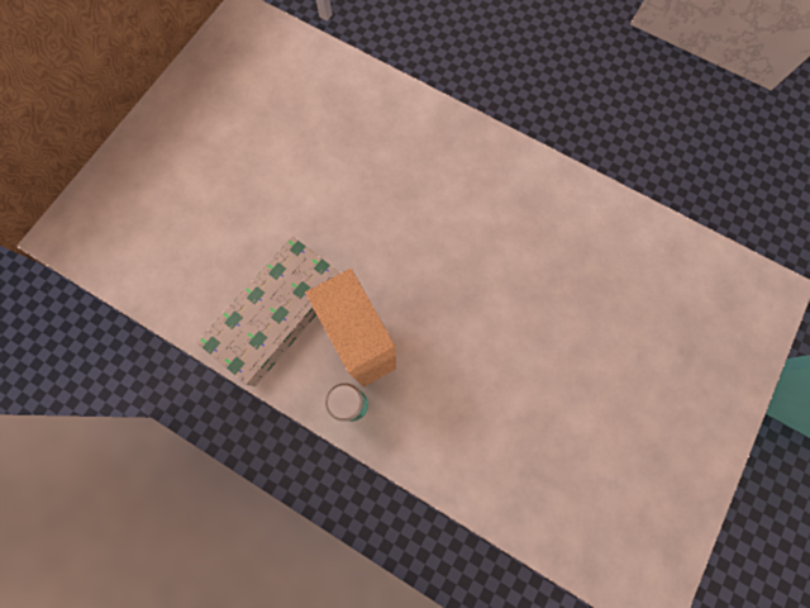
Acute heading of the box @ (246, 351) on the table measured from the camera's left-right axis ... 52 degrees
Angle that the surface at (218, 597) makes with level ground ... 90 degrees
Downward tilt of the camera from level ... 76 degrees
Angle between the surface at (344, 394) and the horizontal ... 0 degrees
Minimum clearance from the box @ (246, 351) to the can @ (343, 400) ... 4.8 inches
